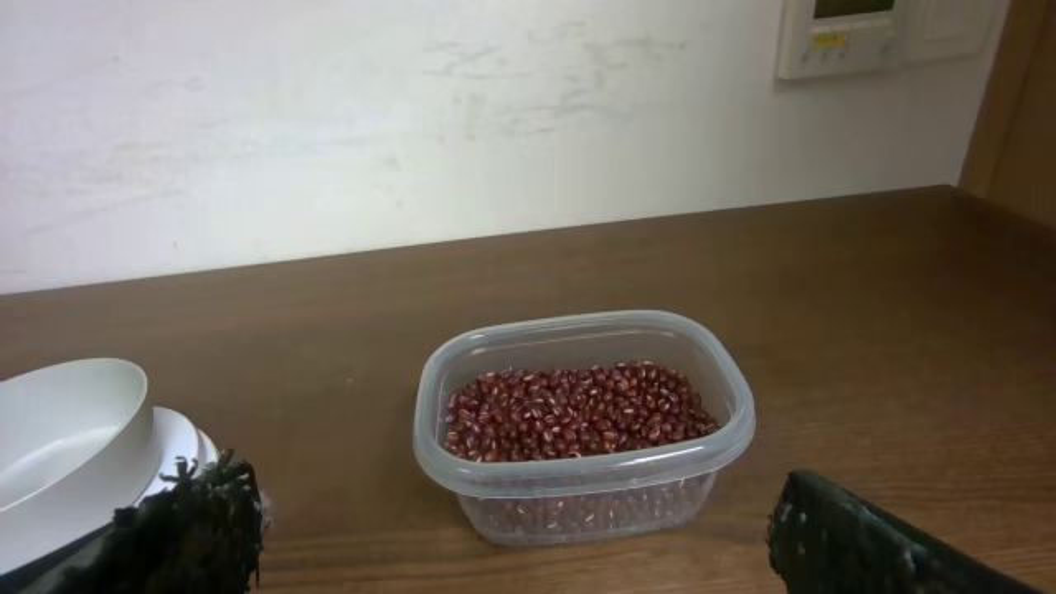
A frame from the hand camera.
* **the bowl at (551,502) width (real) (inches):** 6
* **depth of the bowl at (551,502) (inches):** 10
